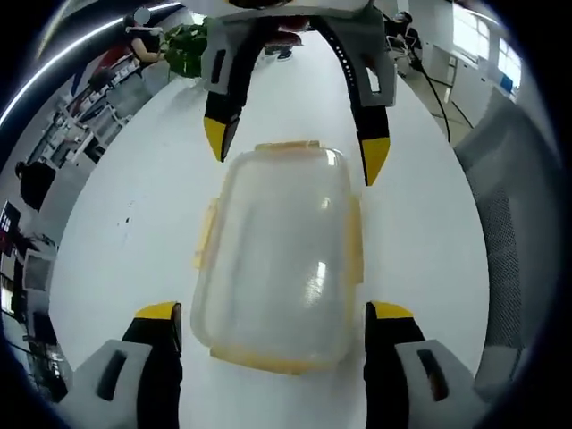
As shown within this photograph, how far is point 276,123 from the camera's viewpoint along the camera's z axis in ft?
0.98

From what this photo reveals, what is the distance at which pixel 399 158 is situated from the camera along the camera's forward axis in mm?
215

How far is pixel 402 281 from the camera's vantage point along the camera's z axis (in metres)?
0.15

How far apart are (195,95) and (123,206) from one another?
449 mm

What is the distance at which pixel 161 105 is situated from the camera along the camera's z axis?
1.963 ft

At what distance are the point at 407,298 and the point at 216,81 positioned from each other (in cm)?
23.8

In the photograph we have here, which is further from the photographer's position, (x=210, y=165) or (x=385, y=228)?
(x=210, y=165)

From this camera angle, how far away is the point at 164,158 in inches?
13.40

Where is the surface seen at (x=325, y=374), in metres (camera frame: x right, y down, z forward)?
(0.039, 0.144, 0.125)

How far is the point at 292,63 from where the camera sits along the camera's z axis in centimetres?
46.2

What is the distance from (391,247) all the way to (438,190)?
11.1 centimetres

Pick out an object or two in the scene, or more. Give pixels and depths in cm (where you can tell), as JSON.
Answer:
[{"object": "grey mesh chair", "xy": [518, 232]}, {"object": "white table", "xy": [134, 206], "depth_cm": 29.6}, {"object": "clear plastic container", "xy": [277, 255]}, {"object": "green plant", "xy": [183, 54]}]

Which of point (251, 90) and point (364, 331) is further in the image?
point (251, 90)

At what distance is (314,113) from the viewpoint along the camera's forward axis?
29.3cm

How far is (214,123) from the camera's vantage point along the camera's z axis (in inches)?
4.75

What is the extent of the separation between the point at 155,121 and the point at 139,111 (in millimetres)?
512

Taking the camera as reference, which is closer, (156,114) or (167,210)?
(167,210)

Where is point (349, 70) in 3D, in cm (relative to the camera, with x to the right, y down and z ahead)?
(3.8, -8.5, 8.0)
